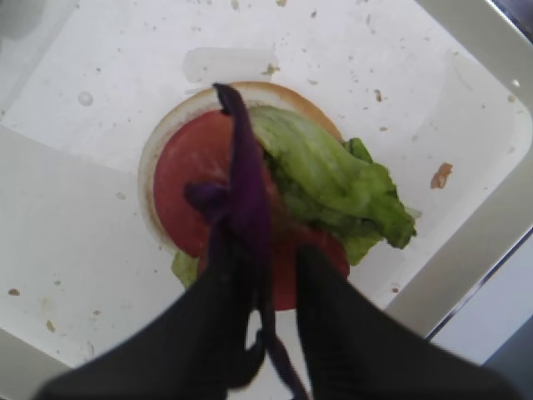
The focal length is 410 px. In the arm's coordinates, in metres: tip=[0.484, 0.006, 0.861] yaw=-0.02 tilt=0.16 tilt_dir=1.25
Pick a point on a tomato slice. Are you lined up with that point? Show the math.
Tomato slice: at (181, 176)
Where the gripper would land: (266, 243)
Offset right in the image ≈ -0.030 m
Offset up in the image ≈ 0.022 m
Image right, in the arm's axes = (cos(yaw), sin(yaw)) = (cos(-0.02), sin(-0.02)) = (1.000, -0.020)
Image up, in the arm's axes = (-sin(yaw), cos(yaw)) = (0.020, 1.000)
Move = offset right * image right + offset up * image up = -0.030 * (1.000, -0.020) + 0.022 * (0.020, 1.000) = (-0.030, 0.023) m
Goal = tip + move = (0.484, 0.006) + (-0.030, 0.023) = (0.454, 0.029) m
Length of the move = sqrt((-0.030)^2 + 0.023^2) = 0.038 m
Lined up (within 0.02 m)? 0.038 >= 0.02, so no
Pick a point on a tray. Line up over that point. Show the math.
Tray: at (76, 157)
Where the gripper would land: (266, 243)
Offset right in the image ≈ -0.079 m
Offset up in the image ≈ 0.025 m
Image right, in the arm's axes = (cos(yaw), sin(yaw)) = (cos(-0.02), sin(-0.02)) = (1.000, -0.020)
Image up, in the arm's axes = (-sin(yaw), cos(yaw)) = (0.020, 1.000)
Move = offset right * image right + offset up * image up = -0.079 * (1.000, -0.020) + 0.025 * (0.020, 1.000) = (-0.079, 0.027) m
Goal = tip + move = (0.484, 0.006) + (-0.079, 0.027) = (0.405, 0.033) m
Length of the move = sqrt((-0.079)^2 + 0.027^2) = 0.083 m
Already lined up (within 0.02 m)? 0.083 >= 0.02, so no
